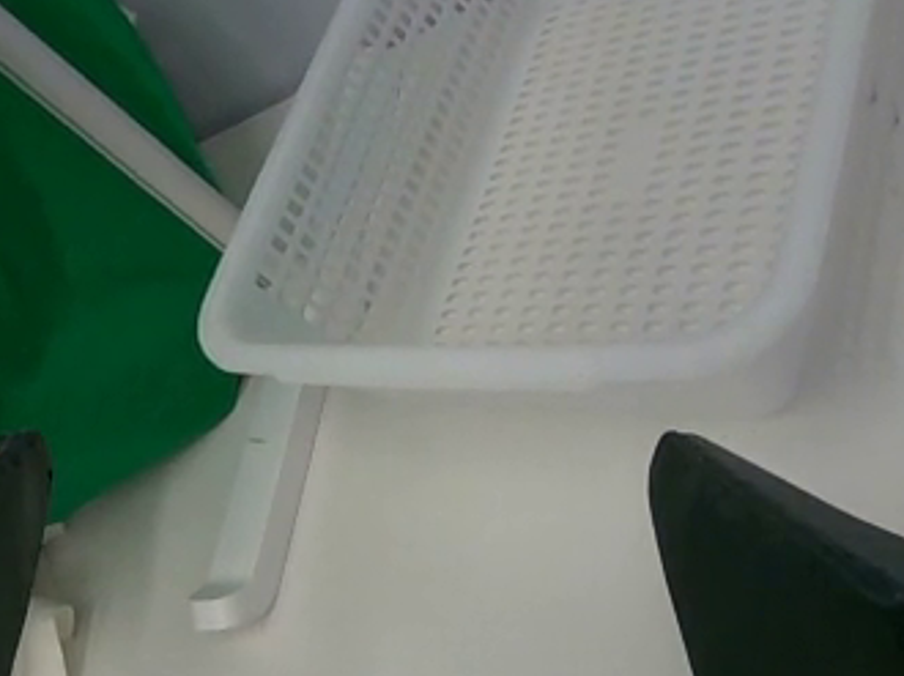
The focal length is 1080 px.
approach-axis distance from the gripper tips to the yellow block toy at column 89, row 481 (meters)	no yellow block toy in this image
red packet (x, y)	red packet not found
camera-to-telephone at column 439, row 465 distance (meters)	telephone not found
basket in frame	Y
